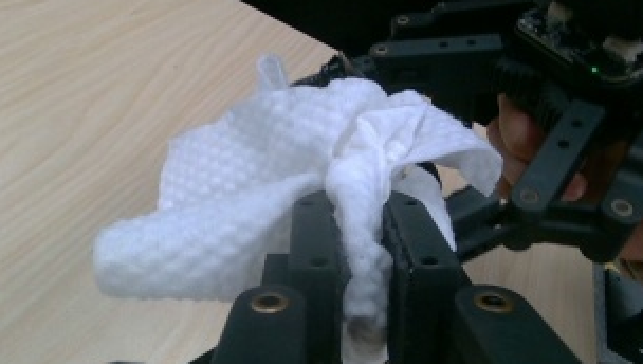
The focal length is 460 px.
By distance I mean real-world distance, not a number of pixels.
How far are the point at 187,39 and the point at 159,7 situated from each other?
0.168 feet

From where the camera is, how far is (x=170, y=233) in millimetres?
108

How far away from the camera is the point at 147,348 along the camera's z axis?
0.212 metres

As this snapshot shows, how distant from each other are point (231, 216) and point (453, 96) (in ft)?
0.397

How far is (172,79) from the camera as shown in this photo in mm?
353

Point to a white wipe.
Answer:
[286,170]

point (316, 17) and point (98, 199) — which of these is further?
point (316, 17)

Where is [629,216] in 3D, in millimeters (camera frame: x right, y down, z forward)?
(87, 10, 131)

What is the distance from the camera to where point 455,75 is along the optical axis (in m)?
0.186

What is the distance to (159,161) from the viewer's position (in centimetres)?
29.3

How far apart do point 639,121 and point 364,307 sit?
124mm

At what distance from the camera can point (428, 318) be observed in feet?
0.244

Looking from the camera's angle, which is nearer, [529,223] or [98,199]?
[529,223]

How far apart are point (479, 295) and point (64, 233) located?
0.765 feet

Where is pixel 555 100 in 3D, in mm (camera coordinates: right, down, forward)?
(81, -28, 161)

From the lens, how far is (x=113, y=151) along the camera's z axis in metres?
0.287

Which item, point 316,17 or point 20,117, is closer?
point 20,117

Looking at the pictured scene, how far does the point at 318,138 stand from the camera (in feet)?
0.359
